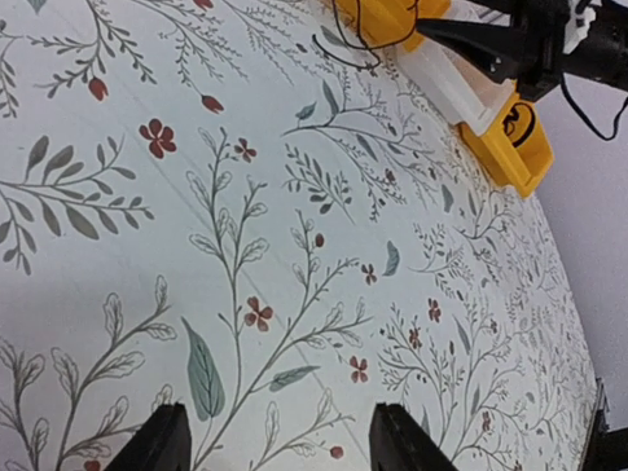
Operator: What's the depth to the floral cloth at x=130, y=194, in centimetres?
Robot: Around 14.5 centimetres.
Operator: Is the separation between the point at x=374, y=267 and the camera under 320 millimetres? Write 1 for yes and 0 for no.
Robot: 1
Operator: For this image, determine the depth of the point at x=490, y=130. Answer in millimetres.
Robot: Depth: 423 millimetres.
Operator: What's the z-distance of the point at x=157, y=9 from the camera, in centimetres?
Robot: Looks like 18.5 centimetres.
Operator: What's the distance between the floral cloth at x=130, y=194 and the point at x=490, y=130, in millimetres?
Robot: Around 384 millimetres, point to point.
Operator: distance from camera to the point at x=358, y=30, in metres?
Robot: Roughly 0.358 metres.
